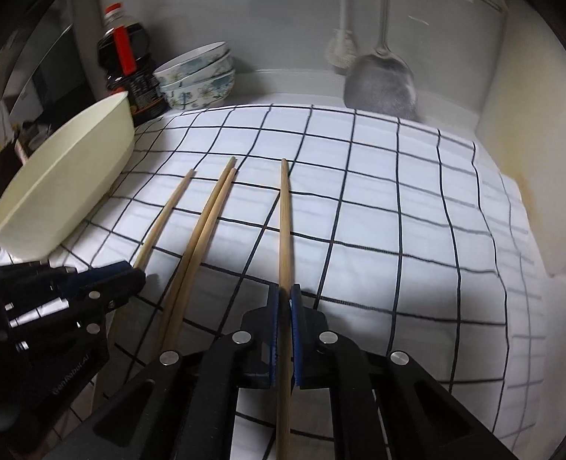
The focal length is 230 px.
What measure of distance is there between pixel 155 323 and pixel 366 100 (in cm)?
29.4

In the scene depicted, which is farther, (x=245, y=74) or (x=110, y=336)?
(x=245, y=74)

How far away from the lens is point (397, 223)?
0.502 ft

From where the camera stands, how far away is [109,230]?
0.557ft

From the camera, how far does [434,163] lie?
0.18 meters

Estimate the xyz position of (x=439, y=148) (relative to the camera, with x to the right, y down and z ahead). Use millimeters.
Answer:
(163, -87, 187)

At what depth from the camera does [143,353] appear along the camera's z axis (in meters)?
0.11

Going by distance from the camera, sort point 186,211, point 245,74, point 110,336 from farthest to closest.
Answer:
point 245,74
point 186,211
point 110,336

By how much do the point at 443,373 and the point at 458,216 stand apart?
0.13 m

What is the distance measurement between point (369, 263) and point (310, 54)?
0.32 meters

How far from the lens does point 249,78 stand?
319 millimetres

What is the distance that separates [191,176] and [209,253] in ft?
0.31

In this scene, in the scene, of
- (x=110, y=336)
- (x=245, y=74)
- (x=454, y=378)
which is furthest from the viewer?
(x=245, y=74)

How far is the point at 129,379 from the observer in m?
0.09

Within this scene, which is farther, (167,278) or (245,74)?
(245,74)

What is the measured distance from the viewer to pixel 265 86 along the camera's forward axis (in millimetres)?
327

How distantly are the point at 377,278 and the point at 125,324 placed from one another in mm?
168

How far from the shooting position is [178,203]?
0.596 ft

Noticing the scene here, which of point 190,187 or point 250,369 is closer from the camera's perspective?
point 250,369

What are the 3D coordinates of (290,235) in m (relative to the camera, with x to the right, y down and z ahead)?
(0.005, 0.004, 0.154)

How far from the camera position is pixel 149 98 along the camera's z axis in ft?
0.99

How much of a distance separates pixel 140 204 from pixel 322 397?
0.693 feet

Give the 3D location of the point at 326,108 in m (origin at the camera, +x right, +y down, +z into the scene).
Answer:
(0.047, -0.133, 0.222)
